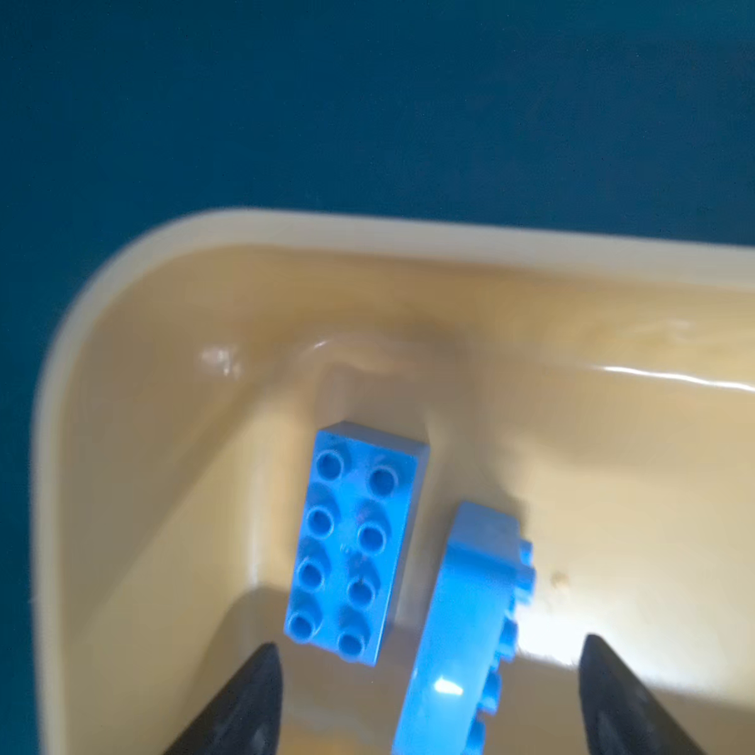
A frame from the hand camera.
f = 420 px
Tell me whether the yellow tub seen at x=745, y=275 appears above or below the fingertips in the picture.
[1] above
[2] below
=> 1
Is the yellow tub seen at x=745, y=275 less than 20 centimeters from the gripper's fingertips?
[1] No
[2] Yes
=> 2
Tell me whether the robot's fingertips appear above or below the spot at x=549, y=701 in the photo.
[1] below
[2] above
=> 2
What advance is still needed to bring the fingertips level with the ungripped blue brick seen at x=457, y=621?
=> 1.2 centimeters.
